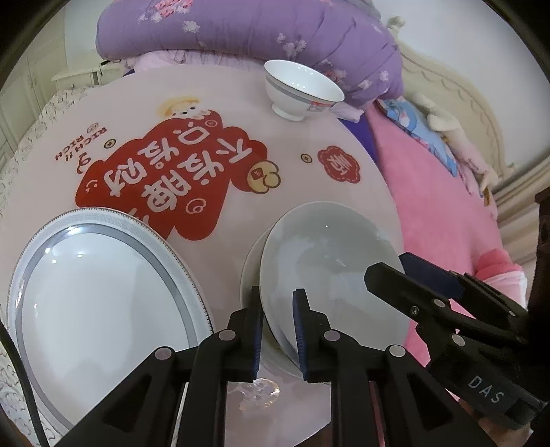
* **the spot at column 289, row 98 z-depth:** 29.9 cm
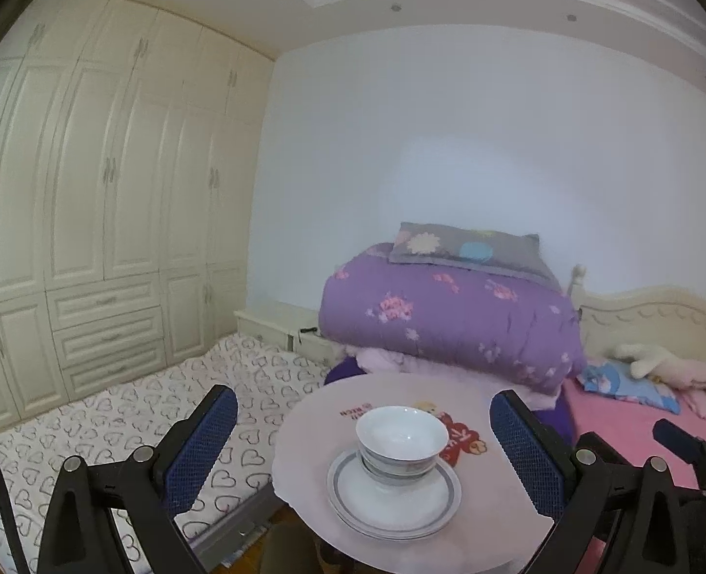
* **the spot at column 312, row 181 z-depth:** 183.2 cm
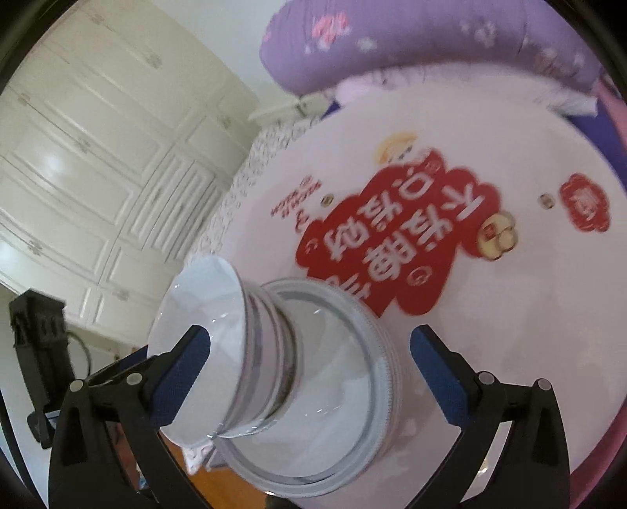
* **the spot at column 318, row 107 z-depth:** 112.0 cm
